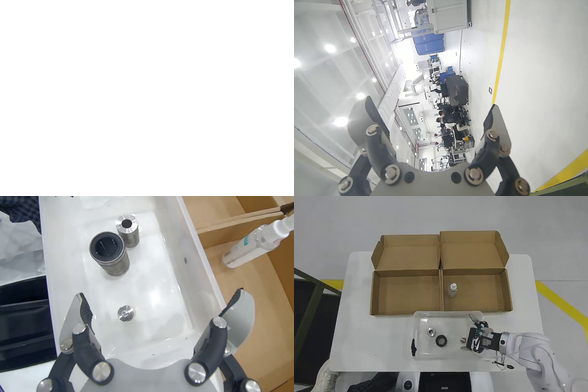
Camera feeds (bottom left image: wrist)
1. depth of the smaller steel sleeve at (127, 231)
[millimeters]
About 213 mm.
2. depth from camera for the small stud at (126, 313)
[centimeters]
About 19 cm.
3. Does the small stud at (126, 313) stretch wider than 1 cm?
Yep.
